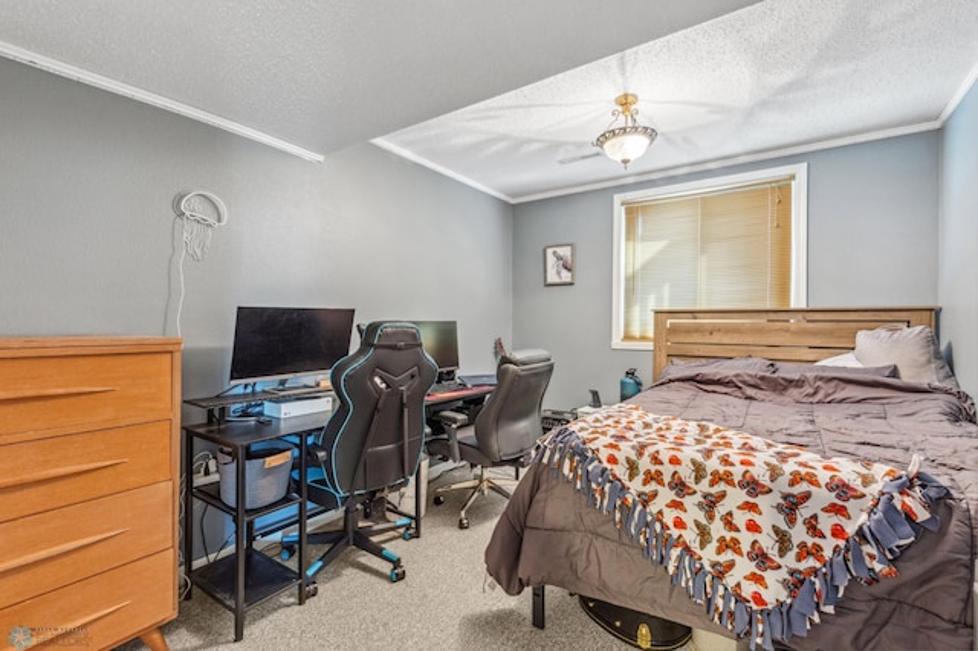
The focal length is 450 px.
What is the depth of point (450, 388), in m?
3.395
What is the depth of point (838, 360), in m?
2.959
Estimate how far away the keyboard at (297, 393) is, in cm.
245.6
